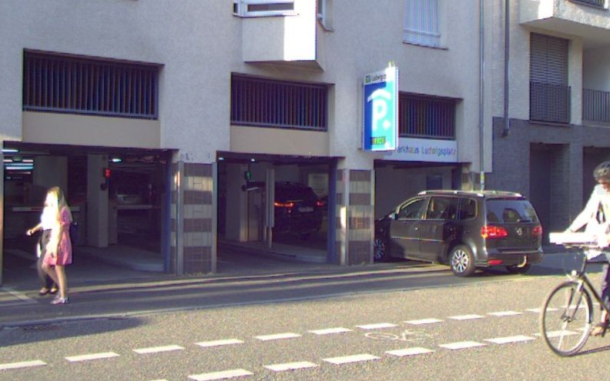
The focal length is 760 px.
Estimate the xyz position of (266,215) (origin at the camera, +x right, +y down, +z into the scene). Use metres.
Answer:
(-0.94, 0.57, 18.50)

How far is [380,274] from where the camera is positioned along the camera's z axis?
46.8ft

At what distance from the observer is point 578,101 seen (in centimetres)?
2346

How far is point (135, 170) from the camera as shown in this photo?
43.0m

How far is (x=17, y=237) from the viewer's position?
20006 millimetres

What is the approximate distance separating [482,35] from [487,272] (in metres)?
6.61

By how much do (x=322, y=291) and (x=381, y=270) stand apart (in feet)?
9.58

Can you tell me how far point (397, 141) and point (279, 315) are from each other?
8.80 meters

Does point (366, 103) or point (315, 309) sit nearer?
point (315, 309)

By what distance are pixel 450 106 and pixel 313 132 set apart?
432 centimetres

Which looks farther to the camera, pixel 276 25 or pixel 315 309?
pixel 276 25

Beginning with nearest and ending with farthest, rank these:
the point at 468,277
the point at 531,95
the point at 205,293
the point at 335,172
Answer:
1. the point at 205,293
2. the point at 468,277
3. the point at 335,172
4. the point at 531,95

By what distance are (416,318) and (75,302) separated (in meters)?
4.75

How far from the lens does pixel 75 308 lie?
1010 centimetres

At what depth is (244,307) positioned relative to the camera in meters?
10.4

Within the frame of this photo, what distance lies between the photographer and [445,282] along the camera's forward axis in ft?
43.9

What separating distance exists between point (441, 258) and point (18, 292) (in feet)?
31.1

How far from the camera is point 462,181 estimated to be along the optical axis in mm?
18923

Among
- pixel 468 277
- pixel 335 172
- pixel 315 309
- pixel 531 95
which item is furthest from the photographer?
pixel 531 95

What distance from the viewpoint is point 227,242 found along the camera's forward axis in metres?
19.1

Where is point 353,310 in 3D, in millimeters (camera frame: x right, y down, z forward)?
(633, 1521, 10034)

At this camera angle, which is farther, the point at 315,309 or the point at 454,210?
the point at 454,210

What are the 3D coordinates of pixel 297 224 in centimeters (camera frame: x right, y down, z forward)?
(-23, 92, 2130)
